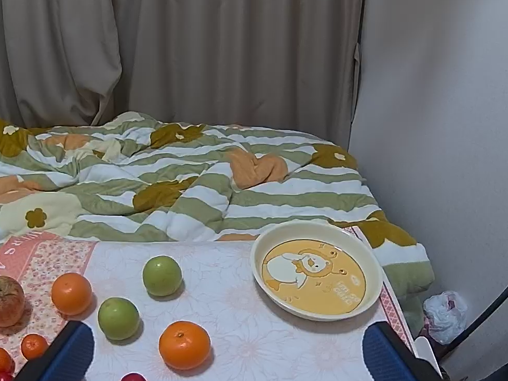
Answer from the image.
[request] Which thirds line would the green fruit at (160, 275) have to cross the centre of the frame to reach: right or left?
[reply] right
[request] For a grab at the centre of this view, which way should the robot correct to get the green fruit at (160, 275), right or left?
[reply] left
